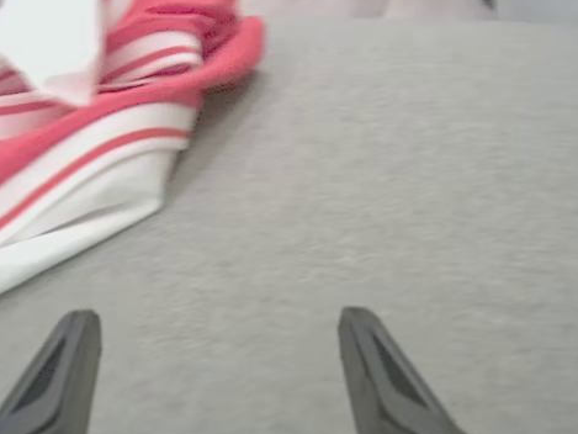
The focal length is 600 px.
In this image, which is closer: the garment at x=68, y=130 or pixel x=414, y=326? pixel x=414, y=326
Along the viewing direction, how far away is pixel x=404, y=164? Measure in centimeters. 25.2 cm
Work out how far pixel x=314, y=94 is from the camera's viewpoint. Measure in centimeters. 31.0 cm
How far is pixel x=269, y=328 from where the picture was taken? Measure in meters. 0.183 m
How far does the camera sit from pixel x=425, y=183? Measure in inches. 9.4 in
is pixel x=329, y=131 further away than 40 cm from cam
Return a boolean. false
